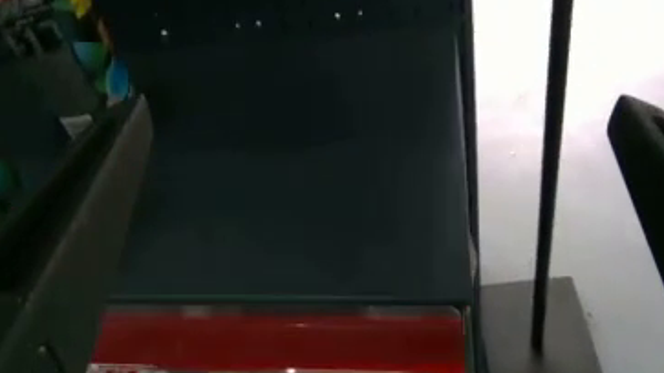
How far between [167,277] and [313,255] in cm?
9.4

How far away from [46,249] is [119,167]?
25mm

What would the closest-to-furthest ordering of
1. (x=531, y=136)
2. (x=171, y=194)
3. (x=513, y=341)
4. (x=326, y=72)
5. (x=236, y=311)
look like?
1. (x=236, y=311)
2. (x=171, y=194)
3. (x=326, y=72)
4. (x=513, y=341)
5. (x=531, y=136)

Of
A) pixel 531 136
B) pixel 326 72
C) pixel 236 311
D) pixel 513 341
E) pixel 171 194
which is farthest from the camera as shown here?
pixel 531 136

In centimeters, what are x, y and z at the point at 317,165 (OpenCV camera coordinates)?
(-1.1, -1.5, 42.9)

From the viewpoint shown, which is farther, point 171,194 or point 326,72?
point 326,72

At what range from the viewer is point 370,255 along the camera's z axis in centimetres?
36.7

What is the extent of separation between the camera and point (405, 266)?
0.357m

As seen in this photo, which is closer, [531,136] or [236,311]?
[236,311]

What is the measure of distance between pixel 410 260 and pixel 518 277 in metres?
1.083

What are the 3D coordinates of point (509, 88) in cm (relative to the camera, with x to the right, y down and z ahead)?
(50.7, -28.1, 170.5)

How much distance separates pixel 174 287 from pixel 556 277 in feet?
3.537

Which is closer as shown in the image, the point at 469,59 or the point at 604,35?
the point at 469,59

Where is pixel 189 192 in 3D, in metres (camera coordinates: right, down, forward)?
(-0.102, 0.004, 0.433)

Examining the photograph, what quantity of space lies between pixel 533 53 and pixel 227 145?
151.5cm

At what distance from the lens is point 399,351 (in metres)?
0.341

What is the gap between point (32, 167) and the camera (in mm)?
490

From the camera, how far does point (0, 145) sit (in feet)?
1.715

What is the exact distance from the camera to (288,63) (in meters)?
0.527

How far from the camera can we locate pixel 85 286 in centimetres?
9.4

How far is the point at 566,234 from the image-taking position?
1.374 metres

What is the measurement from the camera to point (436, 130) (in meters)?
0.431
